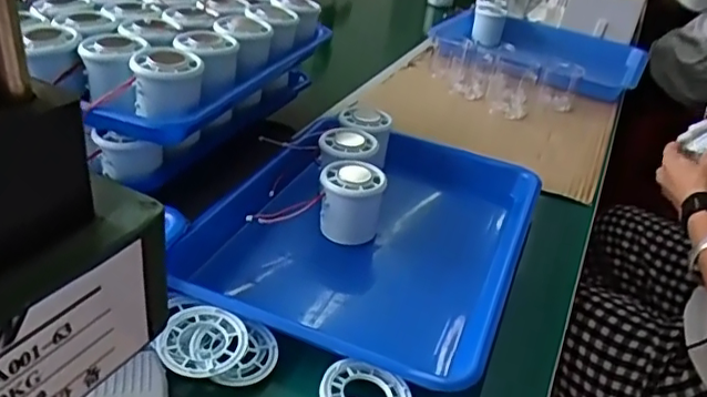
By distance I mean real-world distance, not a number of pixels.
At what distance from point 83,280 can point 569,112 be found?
2.949ft

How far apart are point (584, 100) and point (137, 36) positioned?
27.85 inches

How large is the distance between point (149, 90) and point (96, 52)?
0.062 meters

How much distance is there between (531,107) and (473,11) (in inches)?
13.38

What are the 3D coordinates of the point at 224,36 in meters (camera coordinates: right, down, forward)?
(-0.119, -0.149, 0.571)

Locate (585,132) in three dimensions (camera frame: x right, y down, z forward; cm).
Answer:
(35.8, -10.2, 95.8)

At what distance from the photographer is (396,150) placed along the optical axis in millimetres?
674

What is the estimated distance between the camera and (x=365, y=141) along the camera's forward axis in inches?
23.07

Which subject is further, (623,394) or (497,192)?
(623,394)

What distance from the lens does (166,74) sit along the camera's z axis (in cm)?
47.8

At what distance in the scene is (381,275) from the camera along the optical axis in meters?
0.590

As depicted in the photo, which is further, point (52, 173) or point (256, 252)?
point (256, 252)

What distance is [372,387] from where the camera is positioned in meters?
0.404

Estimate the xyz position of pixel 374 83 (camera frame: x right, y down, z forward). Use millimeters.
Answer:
(32, -178, 966)

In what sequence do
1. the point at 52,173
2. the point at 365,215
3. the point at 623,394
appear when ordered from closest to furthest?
the point at 52,173, the point at 365,215, the point at 623,394

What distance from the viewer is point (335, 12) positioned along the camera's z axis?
181.0cm

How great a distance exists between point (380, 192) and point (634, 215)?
0.805 meters

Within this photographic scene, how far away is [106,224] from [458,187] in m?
0.565

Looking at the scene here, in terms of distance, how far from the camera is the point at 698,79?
194.4 cm

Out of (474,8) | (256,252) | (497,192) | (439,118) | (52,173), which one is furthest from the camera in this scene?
(474,8)

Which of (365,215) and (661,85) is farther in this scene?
(661,85)

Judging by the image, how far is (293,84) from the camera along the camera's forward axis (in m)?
0.772

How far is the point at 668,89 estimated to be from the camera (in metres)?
1.773
